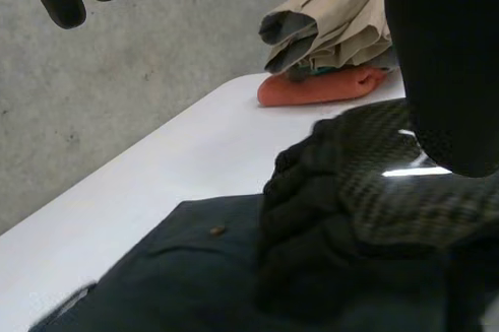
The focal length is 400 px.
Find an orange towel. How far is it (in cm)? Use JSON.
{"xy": [354, 82], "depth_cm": 56.9}
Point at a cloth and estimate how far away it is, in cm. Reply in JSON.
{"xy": [331, 24], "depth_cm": 51.6}
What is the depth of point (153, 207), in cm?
51.2
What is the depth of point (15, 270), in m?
0.492
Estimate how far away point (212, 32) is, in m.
0.976
